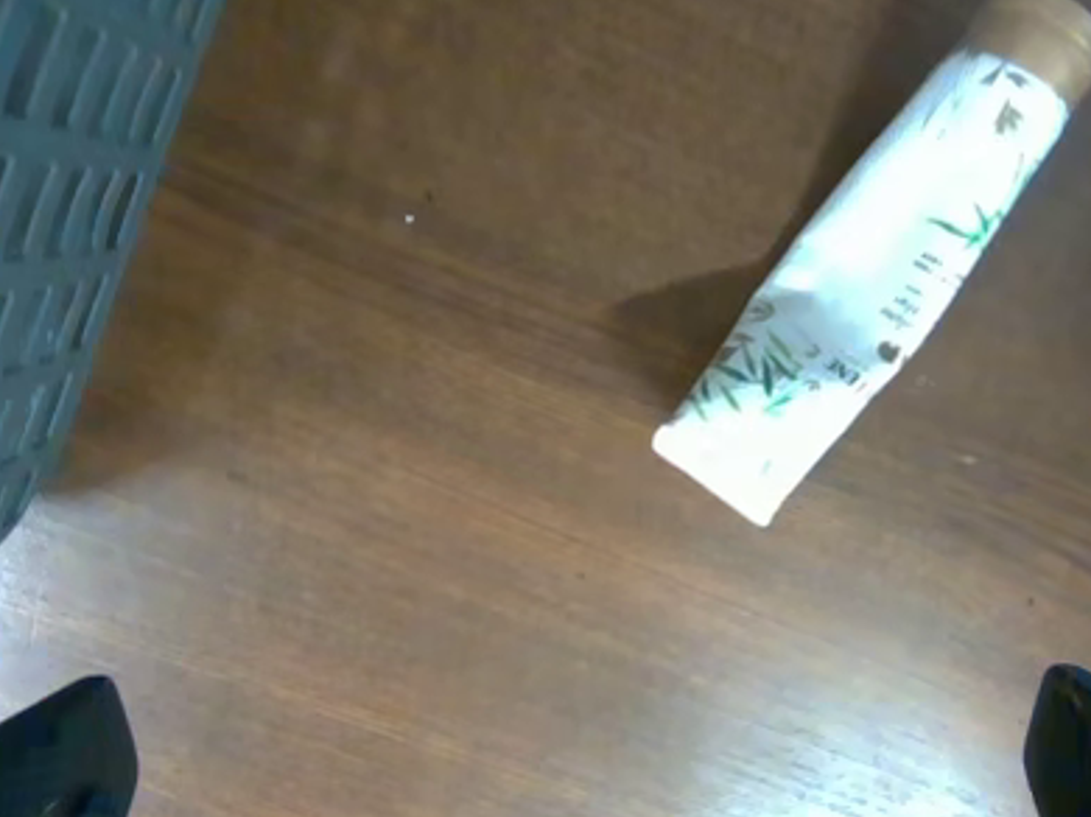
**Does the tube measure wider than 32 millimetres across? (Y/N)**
Y

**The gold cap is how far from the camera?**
303 millimetres

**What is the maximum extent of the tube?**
207 millimetres

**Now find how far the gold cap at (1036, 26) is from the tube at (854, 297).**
107 millimetres

